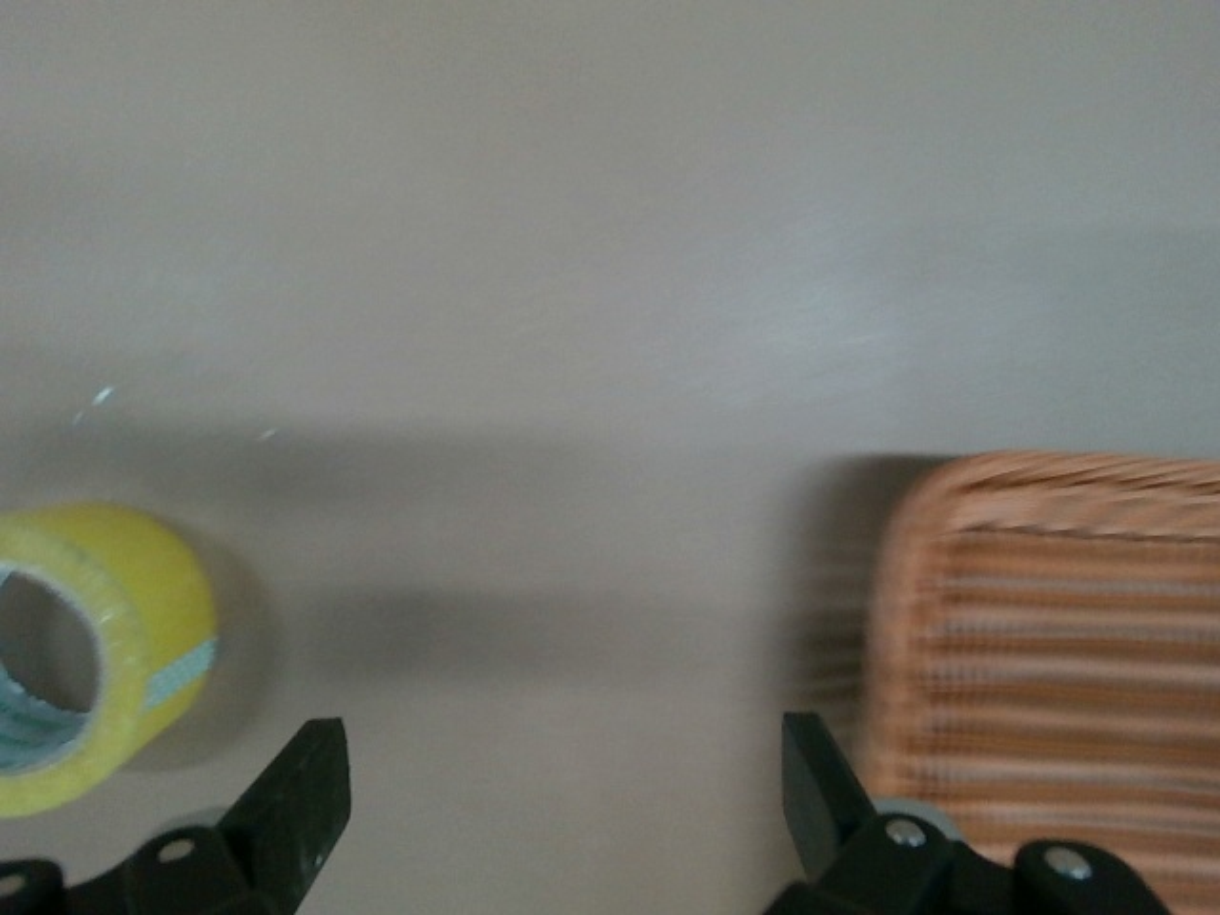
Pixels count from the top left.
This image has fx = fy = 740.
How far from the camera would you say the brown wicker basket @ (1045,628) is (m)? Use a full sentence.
The range from the camera to the brown wicker basket @ (1045,628) is 0.304 metres.
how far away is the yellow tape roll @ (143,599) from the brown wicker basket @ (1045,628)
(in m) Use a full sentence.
The yellow tape roll @ (143,599) lies at a distance from the brown wicker basket @ (1045,628) of about 0.352 metres.
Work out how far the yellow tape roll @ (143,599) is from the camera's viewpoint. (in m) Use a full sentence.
The camera sees the yellow tape roll @ (143,599) at a depth of 0.264 metres.
